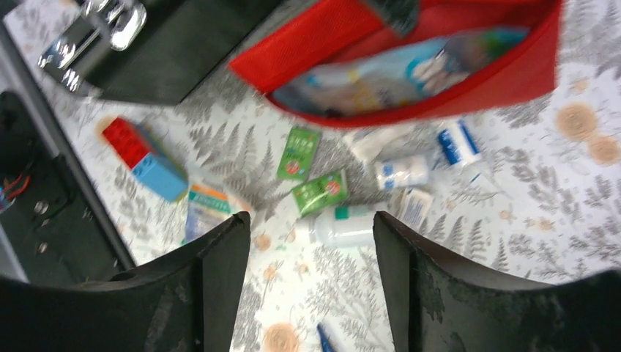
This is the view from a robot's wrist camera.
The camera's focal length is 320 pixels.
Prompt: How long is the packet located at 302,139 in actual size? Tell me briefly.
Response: Best guess, 6.1 cm.

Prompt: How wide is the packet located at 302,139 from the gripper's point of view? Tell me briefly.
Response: Looks like 3.5 cm.

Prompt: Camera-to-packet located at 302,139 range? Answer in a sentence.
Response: The packet located at 302,139 sits about 37.0 cm away.

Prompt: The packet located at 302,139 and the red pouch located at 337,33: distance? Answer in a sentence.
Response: It's about 19.9 cm.

